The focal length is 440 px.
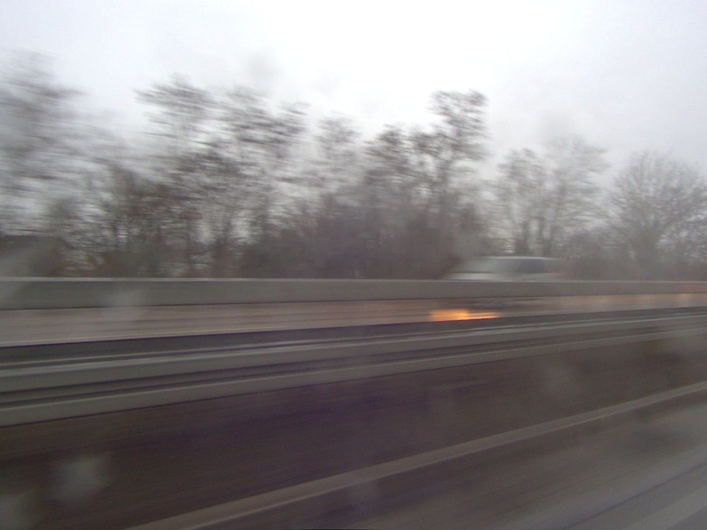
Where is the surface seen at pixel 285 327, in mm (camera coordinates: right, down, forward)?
(-669, 588, 4222)

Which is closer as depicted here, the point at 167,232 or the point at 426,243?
the point at 167,232

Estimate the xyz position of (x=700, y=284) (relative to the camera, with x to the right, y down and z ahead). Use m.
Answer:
(6.08, 0.33, 7.91)

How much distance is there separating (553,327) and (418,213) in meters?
27.0

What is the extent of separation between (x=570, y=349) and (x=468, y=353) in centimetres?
236

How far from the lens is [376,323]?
4838mm

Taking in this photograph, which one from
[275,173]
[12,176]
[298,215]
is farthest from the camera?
[298,215]

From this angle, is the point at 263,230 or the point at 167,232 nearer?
the point at 263,230

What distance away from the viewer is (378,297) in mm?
4111

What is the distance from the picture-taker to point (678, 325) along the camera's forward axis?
7.01 metres

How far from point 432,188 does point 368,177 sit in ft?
27.8

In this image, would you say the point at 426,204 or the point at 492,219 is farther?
the point at 492,219

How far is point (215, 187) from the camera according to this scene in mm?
21514

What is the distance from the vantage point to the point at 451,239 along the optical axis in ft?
92.1

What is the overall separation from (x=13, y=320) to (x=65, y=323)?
275 millimetres

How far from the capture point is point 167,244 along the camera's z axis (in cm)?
2044

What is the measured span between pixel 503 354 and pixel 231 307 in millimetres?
2950

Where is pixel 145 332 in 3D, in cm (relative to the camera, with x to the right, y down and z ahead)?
(-150, 47, 307)

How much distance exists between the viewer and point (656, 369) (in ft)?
20.4

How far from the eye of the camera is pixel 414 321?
5.04 m

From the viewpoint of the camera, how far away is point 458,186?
84.7 feet

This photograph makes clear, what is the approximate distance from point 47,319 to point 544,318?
5646 millimetres

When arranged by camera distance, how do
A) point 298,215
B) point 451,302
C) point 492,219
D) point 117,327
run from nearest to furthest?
point 117,327 → point 451,302 → point 298,215 → point 492,219
